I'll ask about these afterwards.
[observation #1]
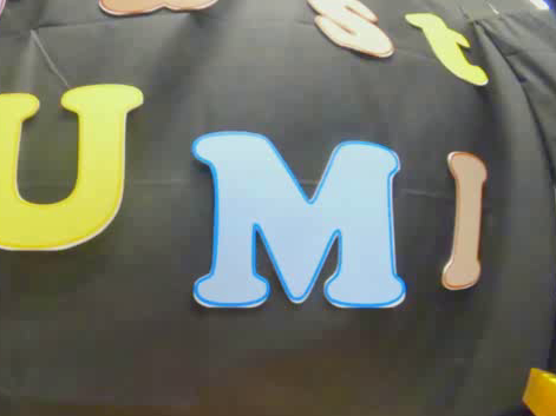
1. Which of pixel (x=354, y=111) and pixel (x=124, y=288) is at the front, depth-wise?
Pixel (x=124, y=288)
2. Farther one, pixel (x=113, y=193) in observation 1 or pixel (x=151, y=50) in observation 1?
Pixel (x=151, y=50) in observation 1
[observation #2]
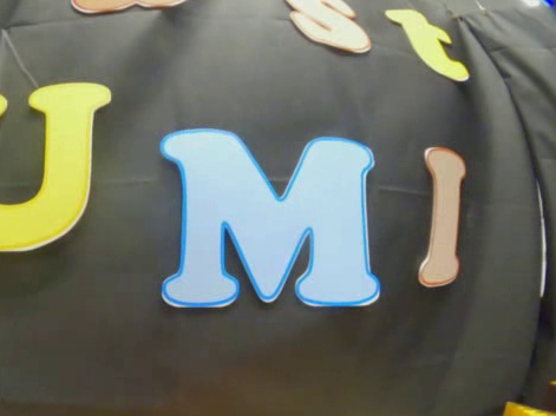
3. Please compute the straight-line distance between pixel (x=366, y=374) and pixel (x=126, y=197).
60.8 cm
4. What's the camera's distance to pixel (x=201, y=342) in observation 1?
59.1 cm
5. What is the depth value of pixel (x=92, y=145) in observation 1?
61.4 cm
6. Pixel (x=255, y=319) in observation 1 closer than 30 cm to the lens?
No
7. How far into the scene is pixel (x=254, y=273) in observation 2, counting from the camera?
63.2 cm
